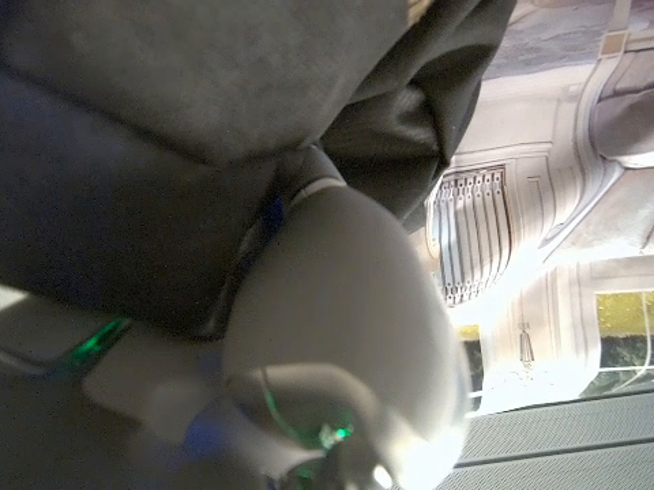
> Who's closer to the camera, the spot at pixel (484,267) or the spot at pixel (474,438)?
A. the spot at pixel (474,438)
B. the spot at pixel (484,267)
B
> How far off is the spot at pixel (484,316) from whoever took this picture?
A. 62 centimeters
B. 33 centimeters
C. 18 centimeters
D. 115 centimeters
A
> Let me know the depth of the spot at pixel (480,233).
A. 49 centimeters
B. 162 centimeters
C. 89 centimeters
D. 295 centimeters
A
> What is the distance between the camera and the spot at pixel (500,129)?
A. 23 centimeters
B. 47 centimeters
B
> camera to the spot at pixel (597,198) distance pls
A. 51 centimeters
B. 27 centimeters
A
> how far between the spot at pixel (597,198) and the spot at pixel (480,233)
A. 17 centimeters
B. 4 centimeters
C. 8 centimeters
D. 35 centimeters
A
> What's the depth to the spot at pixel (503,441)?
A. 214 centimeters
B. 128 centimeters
B
